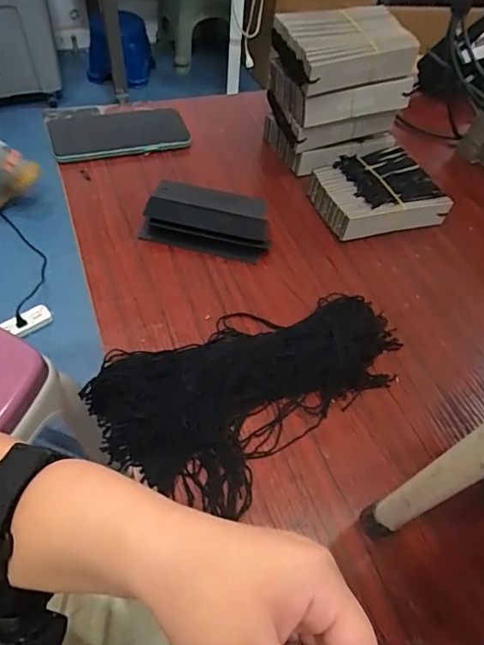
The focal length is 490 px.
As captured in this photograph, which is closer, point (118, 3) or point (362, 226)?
point (362, 226)

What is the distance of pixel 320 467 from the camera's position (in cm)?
37.2

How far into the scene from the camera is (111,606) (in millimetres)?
416

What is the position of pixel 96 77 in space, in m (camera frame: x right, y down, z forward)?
(-0.583, -0.980, 1.971)

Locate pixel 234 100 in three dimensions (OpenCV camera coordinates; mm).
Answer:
(-10, -306, 676)

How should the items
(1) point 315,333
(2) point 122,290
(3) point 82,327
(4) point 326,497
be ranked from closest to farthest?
(4) point 326,497
(1) point 315,333
(2) point 122,290
(3) point 82,327

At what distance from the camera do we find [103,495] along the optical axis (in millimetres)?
223

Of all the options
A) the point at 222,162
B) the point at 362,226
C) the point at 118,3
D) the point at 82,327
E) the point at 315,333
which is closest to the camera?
the point at 315,333

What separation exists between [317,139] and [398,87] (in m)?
0.101

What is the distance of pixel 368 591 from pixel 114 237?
1.280 feet

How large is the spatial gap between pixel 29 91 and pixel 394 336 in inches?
77.72

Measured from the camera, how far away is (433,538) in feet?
1.138

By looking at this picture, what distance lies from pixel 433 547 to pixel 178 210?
383 millimetres

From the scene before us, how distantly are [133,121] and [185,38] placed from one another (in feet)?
6.049

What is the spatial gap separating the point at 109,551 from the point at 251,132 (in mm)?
576

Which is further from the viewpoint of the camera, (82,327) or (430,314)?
(82,327)

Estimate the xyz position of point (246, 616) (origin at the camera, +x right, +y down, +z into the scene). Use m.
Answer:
(0.002, 0.114, 0.187)

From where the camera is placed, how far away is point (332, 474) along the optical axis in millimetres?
369

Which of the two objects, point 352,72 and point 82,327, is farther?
point 82,327

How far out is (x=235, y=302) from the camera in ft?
1.516

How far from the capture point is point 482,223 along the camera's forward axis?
1.865ft

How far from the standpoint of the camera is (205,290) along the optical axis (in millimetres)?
471

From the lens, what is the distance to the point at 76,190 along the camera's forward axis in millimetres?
540
